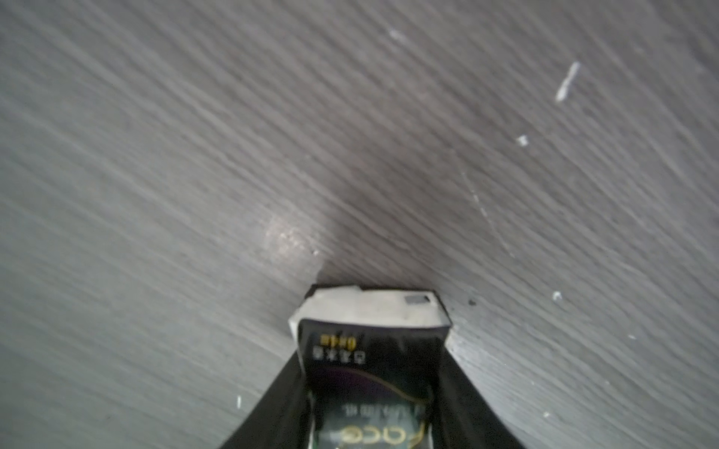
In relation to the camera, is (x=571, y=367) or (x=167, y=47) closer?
(x=167, y=47)

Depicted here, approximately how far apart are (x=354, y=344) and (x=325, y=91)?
0.067 m

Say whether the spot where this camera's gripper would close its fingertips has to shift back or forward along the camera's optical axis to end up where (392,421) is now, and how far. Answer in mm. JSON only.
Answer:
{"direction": "back", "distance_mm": 23}

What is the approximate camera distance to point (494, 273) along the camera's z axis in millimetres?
89

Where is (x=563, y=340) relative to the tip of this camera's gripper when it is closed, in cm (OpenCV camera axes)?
(7.6, -0.6, 0.1)

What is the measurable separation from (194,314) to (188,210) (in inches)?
1.57

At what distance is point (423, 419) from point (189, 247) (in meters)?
0.092

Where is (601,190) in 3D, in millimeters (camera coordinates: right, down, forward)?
(75, -8, 79)

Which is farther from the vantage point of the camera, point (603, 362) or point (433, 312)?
point (603, 362)

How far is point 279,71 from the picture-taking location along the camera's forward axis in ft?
0.233

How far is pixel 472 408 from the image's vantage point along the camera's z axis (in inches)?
2.37

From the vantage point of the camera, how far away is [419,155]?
3.04 inches

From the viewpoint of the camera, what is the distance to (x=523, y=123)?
74 mm

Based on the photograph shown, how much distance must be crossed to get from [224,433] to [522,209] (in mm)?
155

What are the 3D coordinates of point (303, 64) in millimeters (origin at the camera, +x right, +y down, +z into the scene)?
(-17, -40, 70)

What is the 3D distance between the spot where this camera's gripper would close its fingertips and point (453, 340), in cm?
3.5

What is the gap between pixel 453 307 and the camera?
0.093m

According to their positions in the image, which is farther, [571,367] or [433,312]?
[571,367]

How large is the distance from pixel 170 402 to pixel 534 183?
0.547 feet

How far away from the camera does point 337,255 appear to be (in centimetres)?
8.8

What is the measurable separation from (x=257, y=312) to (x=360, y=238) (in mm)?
49

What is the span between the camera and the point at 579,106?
0.237ft

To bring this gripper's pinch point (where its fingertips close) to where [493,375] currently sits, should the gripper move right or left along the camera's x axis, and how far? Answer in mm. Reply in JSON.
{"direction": "right", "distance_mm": 52}

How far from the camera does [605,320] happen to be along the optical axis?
93 mm

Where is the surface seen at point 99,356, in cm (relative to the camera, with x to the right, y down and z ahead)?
(-10.9, 5.4, 10.3)
